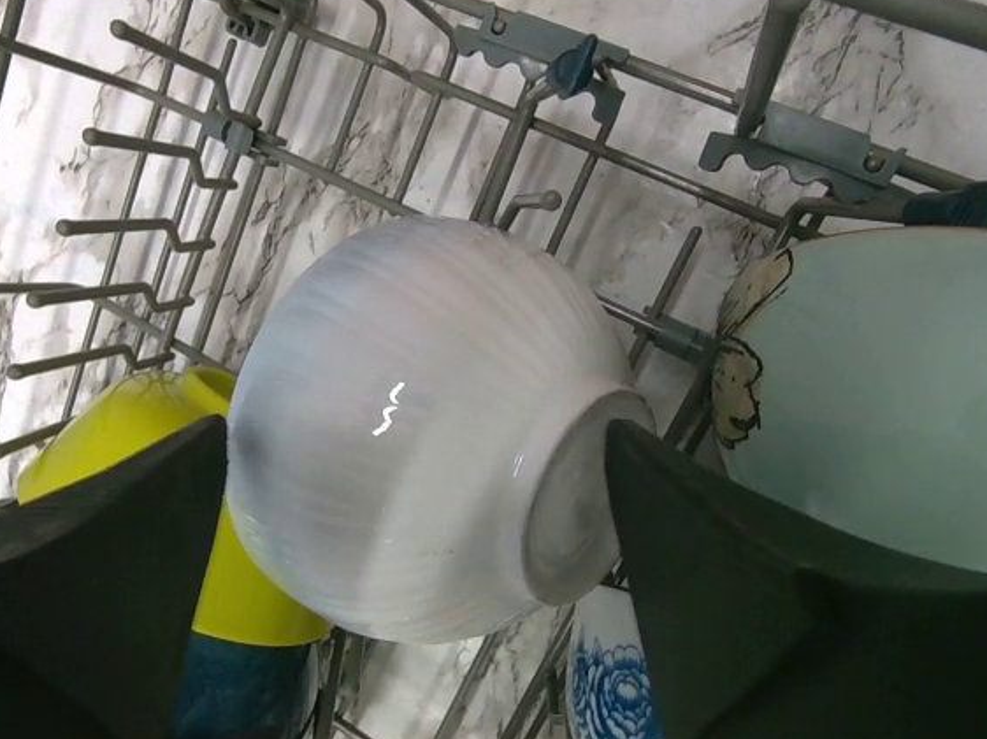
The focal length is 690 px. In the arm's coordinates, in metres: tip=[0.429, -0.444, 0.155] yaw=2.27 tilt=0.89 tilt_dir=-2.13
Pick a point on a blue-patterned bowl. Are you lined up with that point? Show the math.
Blue-patterned bowl: at (613, 720)
Spot straight below the gripper: (415, 434)
Offset right in the picture ≈ 0.041 m
Offset up in the picture ≈ -0.065 m
Picture right, in the arm's axes = (cos(yaw), sin(yaw)) = (cos(2.27), sin(2.27)) = (-0.644, 0.765)
Picture up, in the arm's axes = (-sin(yaw), cos(yaw)) = (-0.765, -0.644)
Move = offset right * picture right + offset up * picture up = 0.041 * (-0.644, 0.765) + (-0.065) * (-0.765, -0.644) = (0.023, 0.073) m
Goal = tip + move = (0.429, -0.444) + (0.023, 0.073) = (0.452, -0.371) m
Length of the move = sqrt(0.023^2 + 0.073^2) = 0.077 m
Lined up (within 0.02 m)? 0.077 >= 0.02, so no
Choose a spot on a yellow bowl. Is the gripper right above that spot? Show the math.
Yellow bowl: at (243, 609)
Spot straight below the gripper: (415, 434)
Offset right in the picture ≈ -0.058 m
Offset up in the picture ≈ -0.054 m
Picture right, in the arm's axes = (cos(yaw), sin(yaw)) = (cos(2.27), sin(2.27)) = (-0.644, 0.765)
Picture up, in the arm's axes = (-sin(yaw), cos(yaw)) = (-0.765, -0.644)
Move = offset right * picture right + offset up * picture up = -0.058 * (-0.644, 0.765) + (-0.054) * (-0.765, -0.644) = (0.079, -0.010) m
Goal = tip + move = (0.429, -0.444) + (0.079, -0.010) = (0.508, -0.454) m
Length of the move = sqrt(0.079^2 + (-0.010)^2) = 0.080 m
Lined up (within 0.02 m)? 0.080 >= 0.02, so no
